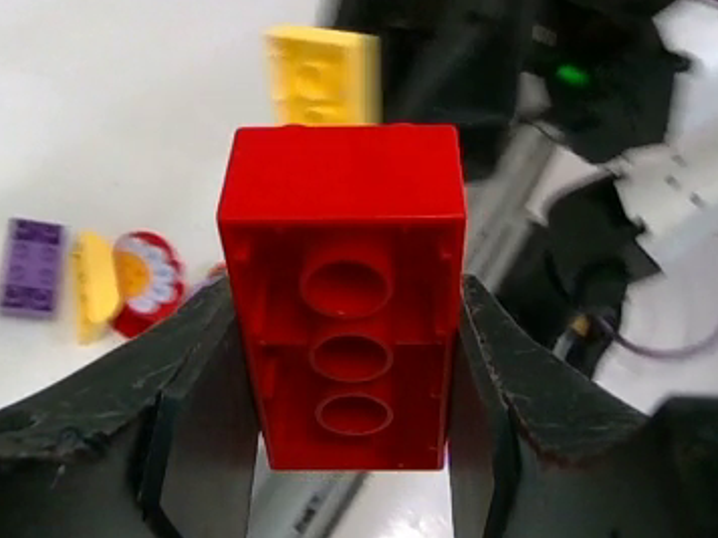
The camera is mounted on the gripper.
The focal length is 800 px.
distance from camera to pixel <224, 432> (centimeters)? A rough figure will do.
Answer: Approximately 11 centimeters.
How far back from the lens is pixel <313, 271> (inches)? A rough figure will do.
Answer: Maybe 4 inches.
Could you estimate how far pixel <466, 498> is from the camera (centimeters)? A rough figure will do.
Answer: I'd say 11 centimeters.
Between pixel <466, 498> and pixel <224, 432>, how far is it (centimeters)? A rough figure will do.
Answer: I'd say 3 centimeters.
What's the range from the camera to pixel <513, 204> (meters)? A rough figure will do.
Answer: The camera is 0.76 meters from pixel <513, 204>.
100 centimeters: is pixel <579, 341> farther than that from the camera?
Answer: no
